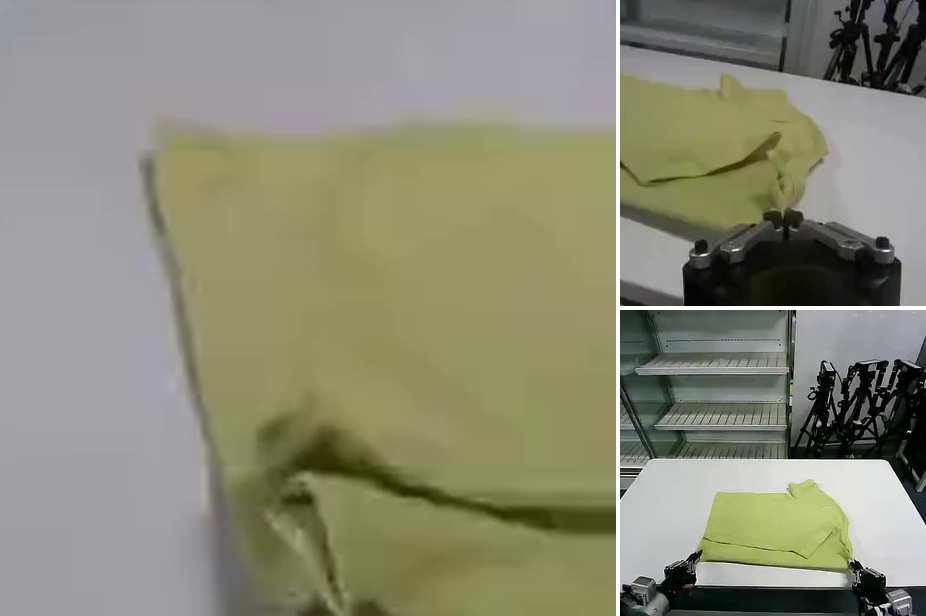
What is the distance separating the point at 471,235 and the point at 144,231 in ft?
0.342

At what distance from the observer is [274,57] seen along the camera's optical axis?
564 millimetres

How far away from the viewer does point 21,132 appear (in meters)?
0.486

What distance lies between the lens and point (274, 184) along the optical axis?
428 millimetres

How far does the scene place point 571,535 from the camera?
11.01 inches

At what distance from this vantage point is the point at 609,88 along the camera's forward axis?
1.784 ft

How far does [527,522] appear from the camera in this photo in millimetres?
284

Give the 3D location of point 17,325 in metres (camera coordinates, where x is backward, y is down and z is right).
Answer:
(-0.364, 0.005, -0.082)

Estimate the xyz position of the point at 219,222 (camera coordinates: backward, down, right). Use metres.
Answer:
(-0.408, -0.026, -0.028)

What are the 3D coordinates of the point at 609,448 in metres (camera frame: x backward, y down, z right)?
(-0.315, 0.034, 0.072)

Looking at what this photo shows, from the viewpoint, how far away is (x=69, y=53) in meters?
0.560

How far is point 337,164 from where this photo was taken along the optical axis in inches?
17.45

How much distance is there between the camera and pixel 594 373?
13.54 inches
